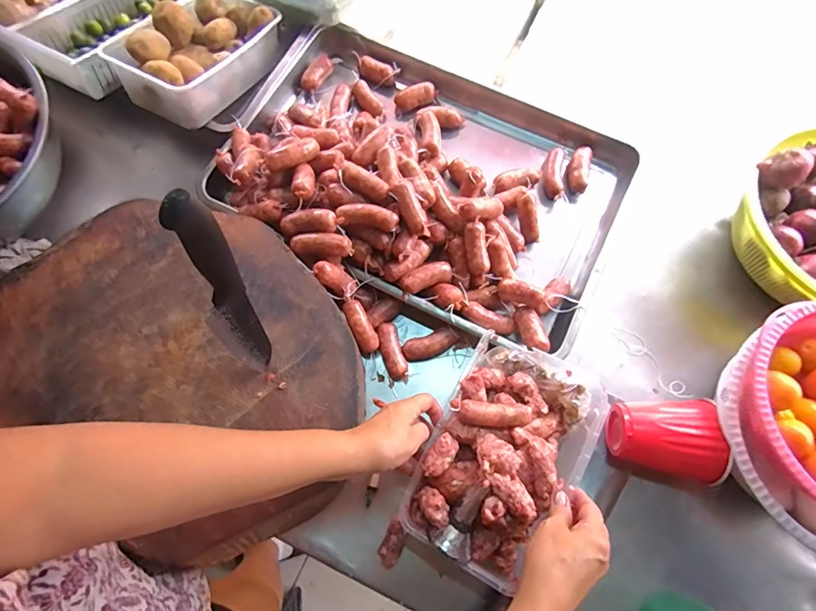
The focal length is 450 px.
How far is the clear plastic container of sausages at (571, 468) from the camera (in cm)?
50.2
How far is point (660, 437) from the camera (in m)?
0.50
